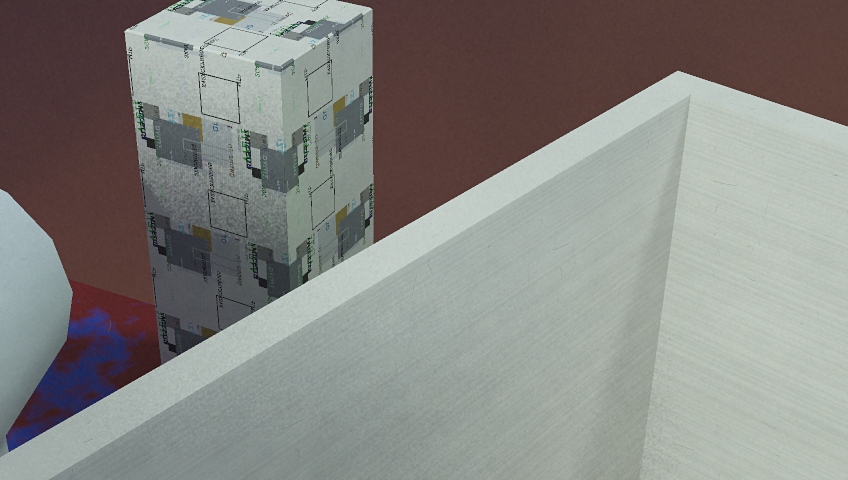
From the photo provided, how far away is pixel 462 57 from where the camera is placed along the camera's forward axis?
282.8 centimetres

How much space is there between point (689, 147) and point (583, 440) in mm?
105

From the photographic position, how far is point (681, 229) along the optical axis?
436 mm

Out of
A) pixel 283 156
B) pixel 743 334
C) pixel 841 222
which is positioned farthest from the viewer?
pixel 283 156

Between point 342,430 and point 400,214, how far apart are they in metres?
1.930

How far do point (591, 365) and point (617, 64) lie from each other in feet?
8.016

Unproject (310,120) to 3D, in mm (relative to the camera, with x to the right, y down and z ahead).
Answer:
(-44, -47, 516)

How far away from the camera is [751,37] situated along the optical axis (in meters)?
2.947

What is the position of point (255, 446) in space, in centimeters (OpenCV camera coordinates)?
(-3.9, 4.8, 30.5)

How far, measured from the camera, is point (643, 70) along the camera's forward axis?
9.137ft

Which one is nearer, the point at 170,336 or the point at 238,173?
the point at 238,173

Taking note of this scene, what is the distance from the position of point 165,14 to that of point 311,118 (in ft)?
0.243

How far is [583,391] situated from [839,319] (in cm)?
8.4

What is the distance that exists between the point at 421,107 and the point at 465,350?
227.2 centimetres

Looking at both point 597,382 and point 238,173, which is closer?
point 597,382

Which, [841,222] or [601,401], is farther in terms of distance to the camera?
[601,401]

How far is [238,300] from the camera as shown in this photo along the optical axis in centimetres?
55.5

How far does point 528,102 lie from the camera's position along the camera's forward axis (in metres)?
2.644

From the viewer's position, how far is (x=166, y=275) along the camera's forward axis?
570mm

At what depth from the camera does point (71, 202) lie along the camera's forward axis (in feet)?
7.467

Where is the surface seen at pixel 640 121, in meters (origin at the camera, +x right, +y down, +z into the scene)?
(0.065, -0.036, 0.396)

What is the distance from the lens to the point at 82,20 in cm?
297.0

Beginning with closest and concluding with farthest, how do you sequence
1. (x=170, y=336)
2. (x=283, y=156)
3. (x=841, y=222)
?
(x=841, y=222), (x=283, y=156), (x=170, y=336)
